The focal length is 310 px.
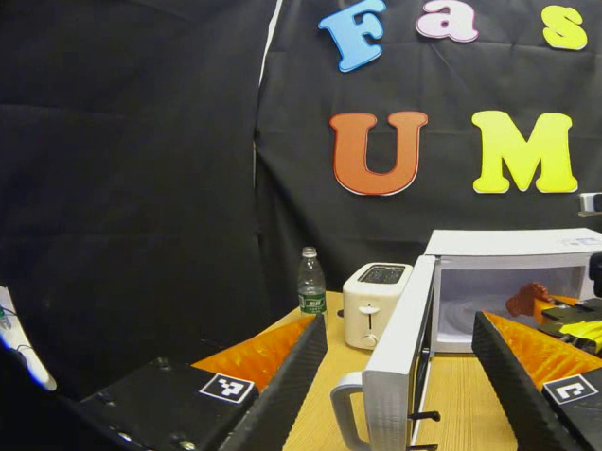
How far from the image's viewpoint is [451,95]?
0.803 m

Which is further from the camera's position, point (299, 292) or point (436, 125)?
point (436, 125)

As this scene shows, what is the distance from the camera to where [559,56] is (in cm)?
58.8

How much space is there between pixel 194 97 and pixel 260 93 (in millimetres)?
277

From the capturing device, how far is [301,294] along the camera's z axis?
2.137 ft

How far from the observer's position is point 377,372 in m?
0.170

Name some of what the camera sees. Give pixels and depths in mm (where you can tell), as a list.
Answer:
- swung-out door (398,379): 165 mm
- wooden table (469,426)
- toaster (372,302): 532 mm

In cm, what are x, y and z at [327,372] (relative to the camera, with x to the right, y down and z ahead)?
(2.4, 30.4, 49.8)

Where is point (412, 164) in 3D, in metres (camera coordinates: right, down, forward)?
(0.340, -0.213, 0.871)

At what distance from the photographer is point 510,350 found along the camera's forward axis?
90 millimetres

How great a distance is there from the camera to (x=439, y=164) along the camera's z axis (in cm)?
83.8

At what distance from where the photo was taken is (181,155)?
0.833m

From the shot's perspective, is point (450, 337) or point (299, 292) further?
point (299, 292)

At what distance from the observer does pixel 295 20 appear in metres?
0.985

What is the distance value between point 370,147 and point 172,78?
691mm

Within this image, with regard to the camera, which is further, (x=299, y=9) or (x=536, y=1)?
(x=299, y=9)

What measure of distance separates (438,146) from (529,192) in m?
0.339

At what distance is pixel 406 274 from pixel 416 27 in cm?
97.8
